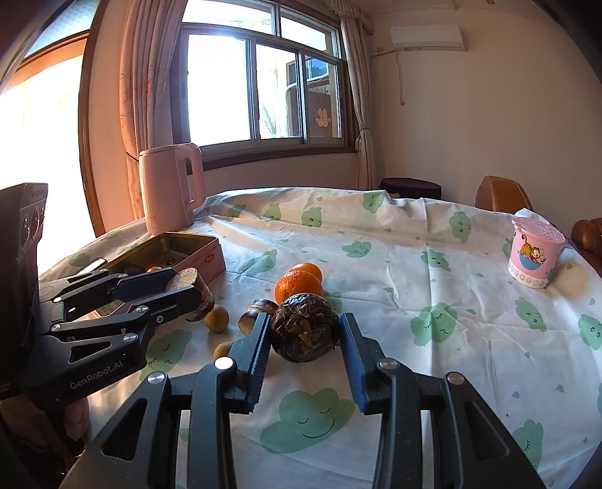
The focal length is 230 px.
From the viewpoint of this photo, the tablecloth at (414, 301) is 22.9 cm away.
The surface at (231, 150) sits 133.6 cm from the camera.
The dark wrinkled fruit at (305, 327) has a depth from the camera of 9.7 cm.
The additional distance from the camera to the surface at (261, 152), beyond the surface at (240, 300), is 119.2 cm.
From the lens, the surface at (182, 307) is about 13.7 cm away.
Between the surface at (189, 118) and the surface at (295, 168), the one that comes first in depth is the surface at (189, 118).
